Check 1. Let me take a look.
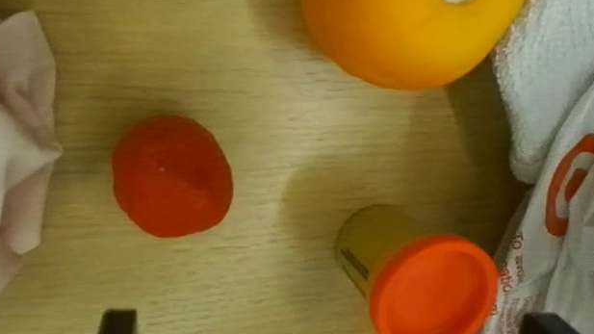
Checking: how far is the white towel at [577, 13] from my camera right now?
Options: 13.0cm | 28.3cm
28.3cm

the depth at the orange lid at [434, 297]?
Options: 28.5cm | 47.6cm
28.5cm

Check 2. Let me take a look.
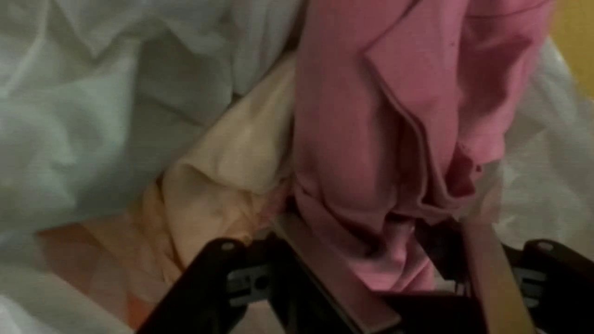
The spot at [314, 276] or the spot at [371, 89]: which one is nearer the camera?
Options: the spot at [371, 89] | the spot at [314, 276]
the spot at [314, 276]

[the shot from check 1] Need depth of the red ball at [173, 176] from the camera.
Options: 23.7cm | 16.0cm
23.7cm

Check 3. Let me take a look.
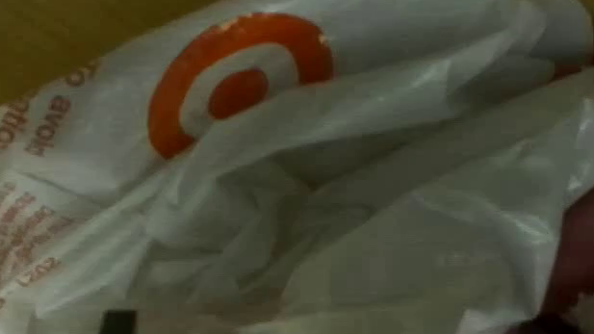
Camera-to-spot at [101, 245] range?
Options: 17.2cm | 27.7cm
17.2cm

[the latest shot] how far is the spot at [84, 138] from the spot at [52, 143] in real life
0.8cm

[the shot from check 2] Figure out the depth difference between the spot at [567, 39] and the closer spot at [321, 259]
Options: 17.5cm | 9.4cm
17.5cm

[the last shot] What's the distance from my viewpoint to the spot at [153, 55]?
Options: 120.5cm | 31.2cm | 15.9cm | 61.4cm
15.9cm

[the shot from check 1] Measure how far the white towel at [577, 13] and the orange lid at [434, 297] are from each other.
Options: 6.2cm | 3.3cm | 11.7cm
11.7cm

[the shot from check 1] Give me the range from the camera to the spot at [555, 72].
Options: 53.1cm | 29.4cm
29.4cm

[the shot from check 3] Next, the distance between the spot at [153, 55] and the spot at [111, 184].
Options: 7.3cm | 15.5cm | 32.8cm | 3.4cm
3.4cm

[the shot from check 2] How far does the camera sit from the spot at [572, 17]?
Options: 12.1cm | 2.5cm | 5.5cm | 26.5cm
26.5cm

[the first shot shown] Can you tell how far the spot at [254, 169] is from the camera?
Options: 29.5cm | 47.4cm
29.5cm

